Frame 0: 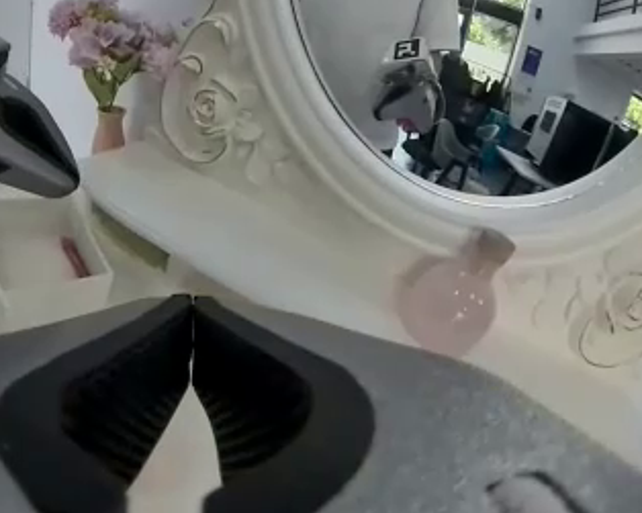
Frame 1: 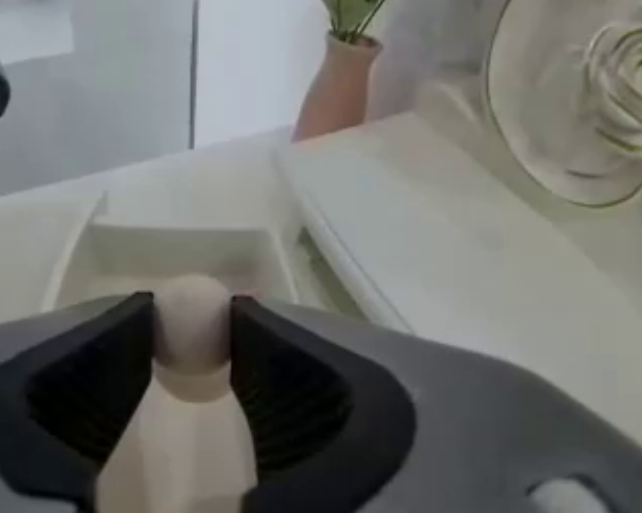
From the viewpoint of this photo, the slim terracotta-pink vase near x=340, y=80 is 8 in away.
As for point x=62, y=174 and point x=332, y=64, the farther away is point x=62, y=174.
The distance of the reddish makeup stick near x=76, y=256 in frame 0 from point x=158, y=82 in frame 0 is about 10 in.
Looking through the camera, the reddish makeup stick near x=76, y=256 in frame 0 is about 11 in away.
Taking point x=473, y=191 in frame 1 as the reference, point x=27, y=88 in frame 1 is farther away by 6 in.
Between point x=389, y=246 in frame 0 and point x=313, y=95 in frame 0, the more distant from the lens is point x=389, y=246 in frame 0.
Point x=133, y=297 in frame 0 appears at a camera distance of 12 in.
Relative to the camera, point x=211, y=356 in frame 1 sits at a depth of 4 in.
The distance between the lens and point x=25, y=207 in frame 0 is 9 in.
